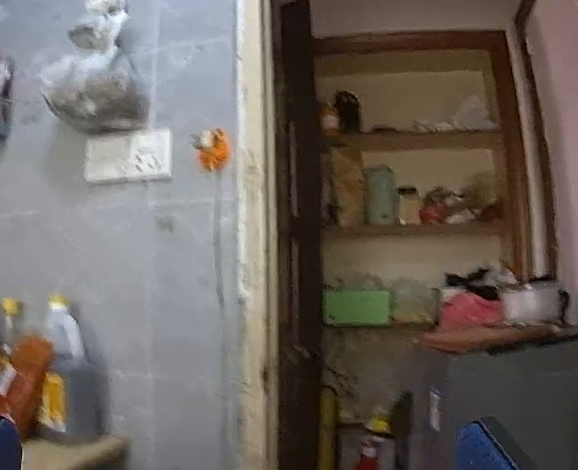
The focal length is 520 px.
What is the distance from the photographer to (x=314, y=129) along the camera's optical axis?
1.787 m

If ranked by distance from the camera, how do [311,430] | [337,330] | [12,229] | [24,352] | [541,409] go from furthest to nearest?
[337,330], [311,430], [541,409], [12,229], [24,352]

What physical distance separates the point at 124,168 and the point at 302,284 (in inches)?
30.88

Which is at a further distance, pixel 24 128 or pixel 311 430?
pixel 311 430

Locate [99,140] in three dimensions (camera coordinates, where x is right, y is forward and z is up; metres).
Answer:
(-0.345, 0.910, 0.177)

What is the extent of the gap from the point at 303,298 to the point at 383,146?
925mm

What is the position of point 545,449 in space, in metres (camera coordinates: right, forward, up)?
(0.621, 1.056, -0.491)

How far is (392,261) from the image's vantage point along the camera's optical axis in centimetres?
213.3

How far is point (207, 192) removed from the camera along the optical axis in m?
0.874

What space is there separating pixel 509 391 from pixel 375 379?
1.036m

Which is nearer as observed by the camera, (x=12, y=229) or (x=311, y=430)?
(x=12, y=229)

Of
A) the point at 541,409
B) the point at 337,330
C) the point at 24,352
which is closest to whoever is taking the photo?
the point at 24,352

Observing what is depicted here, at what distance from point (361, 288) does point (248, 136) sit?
1.342 meters

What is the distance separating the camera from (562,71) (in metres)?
1.520

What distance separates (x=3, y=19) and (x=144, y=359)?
33.45 inches

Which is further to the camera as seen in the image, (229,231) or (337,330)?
(337,330)

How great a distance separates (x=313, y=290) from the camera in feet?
5.432

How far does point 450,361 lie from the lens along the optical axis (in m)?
1.114

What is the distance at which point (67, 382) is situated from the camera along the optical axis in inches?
30.53

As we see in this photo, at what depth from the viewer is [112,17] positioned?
0.866 m

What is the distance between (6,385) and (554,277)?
1.755m

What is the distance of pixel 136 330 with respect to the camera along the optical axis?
0.865 metres

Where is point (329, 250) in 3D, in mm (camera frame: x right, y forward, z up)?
(169, 2185, -65)
